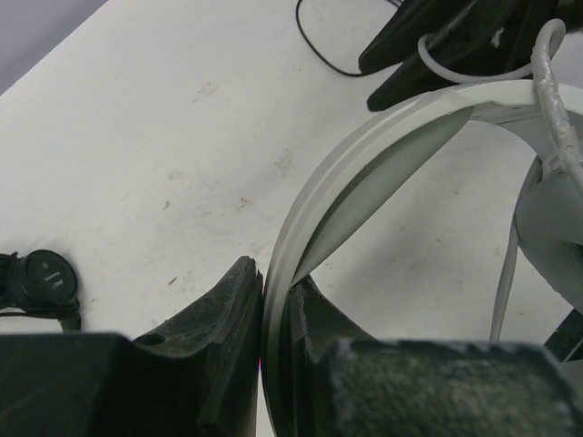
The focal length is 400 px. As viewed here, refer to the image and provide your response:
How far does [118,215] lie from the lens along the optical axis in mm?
478

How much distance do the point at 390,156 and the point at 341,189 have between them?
0.070ft

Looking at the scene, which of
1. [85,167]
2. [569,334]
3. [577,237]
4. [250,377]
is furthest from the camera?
[85,167]

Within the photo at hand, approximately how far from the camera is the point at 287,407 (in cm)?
11.3

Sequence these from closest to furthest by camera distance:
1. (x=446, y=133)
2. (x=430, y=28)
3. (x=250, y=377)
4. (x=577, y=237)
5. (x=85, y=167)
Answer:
(x=250, y=377) → (x=446, y=133) → (x=577, y=237) → (x=430, y=28) → (x=85, y=167)

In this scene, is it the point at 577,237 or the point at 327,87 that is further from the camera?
the point at 327,87

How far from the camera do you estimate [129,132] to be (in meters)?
0.50

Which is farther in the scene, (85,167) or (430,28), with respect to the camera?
(85,167)

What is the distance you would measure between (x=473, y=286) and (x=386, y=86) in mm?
285

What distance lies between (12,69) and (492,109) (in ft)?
2.02

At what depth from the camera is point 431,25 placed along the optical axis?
24.5 cm

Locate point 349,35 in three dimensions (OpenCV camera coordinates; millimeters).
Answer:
(75, -239, 514)

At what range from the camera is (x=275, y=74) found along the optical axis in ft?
1.67

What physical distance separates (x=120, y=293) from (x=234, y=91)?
0.29 m

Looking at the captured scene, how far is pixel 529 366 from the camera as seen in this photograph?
0.03m

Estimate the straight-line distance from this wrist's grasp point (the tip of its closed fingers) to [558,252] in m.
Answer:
0.13

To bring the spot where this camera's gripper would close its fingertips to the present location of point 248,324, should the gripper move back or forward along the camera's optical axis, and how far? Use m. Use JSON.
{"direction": "back", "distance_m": 0.050}

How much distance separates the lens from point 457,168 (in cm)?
47.0

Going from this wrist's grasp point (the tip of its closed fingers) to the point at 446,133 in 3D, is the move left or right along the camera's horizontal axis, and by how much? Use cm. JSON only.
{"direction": "right", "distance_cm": 5.7}

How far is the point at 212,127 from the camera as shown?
0.50 metres

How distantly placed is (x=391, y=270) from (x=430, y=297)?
5.1 centimetres

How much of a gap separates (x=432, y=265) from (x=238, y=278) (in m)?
0.37

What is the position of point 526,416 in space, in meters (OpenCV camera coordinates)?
(0.018, 0.015, 0.030)

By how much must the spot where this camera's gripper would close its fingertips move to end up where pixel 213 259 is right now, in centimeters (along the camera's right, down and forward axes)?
(-8.5, 3.0, 31.2)

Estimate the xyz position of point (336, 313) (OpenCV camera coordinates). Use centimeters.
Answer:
(1.1, 2.2, 9.2)

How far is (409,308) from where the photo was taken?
0.44 m
